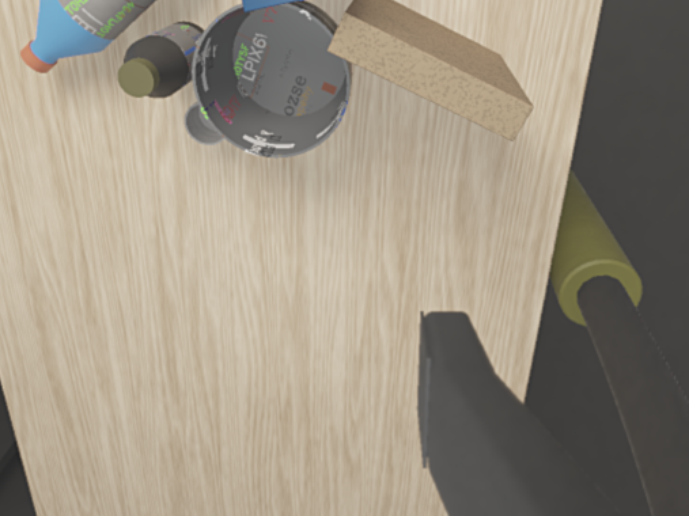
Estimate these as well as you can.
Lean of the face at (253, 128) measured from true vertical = 5 degrees
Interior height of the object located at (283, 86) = 3.6 inches
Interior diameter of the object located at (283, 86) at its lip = 5.2 inches
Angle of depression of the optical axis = 59 degrees
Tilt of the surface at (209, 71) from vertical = 4 degrees
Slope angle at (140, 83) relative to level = 0 degrees
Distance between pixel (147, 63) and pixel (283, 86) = 6.1 inches
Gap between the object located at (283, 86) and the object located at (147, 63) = 0.3 inches
